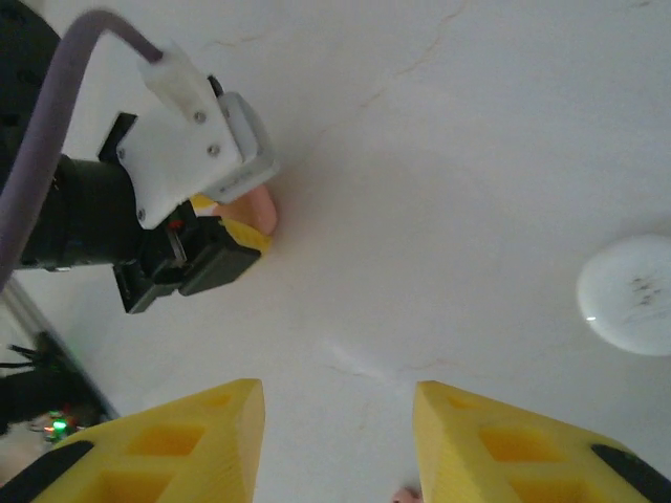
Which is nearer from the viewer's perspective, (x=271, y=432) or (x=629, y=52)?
(x=629, y=52)

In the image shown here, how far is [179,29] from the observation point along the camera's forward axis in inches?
14.93

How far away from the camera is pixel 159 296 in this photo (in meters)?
0.238

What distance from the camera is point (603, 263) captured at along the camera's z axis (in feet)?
0.575

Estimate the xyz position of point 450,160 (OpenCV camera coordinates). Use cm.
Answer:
(6.5, -5.1, 23.0)

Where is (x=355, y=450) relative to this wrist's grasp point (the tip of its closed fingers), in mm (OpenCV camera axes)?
(14, 99, 180)

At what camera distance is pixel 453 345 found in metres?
0.232

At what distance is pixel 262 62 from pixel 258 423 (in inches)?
11.55

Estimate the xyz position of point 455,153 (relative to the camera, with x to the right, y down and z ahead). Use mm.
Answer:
(68, -54, 228)

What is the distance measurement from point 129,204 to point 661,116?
25.0 cm

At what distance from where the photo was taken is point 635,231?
0.593 ft

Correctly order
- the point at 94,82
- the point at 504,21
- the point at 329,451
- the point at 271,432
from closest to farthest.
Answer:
1. the point at 504,21
2. the point at 329,451
3. the point at 271,432
4. the point at 94,82

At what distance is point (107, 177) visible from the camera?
205 mm

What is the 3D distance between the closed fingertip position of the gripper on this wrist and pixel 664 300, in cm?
14.5

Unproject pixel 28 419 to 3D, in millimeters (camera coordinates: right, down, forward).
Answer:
(-374, 206, 500)

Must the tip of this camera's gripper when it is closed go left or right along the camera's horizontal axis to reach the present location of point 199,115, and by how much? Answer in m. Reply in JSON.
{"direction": "left", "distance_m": 0.064}

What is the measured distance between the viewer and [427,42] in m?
0.236

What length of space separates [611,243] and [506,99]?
0.287 feet

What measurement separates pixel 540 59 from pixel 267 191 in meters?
0.196

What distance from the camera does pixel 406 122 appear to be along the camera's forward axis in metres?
0.246

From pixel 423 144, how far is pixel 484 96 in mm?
41

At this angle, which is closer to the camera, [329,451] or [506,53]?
[506,53]

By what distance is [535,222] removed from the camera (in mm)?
205

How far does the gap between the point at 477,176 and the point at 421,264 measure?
0.058 meters

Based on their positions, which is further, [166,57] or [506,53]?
[506,53]

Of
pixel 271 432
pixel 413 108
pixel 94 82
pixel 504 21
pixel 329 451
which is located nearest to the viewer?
pixel 504 21

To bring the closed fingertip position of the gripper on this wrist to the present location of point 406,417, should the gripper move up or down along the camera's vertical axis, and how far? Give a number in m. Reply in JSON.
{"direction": "down", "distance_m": 0.068}
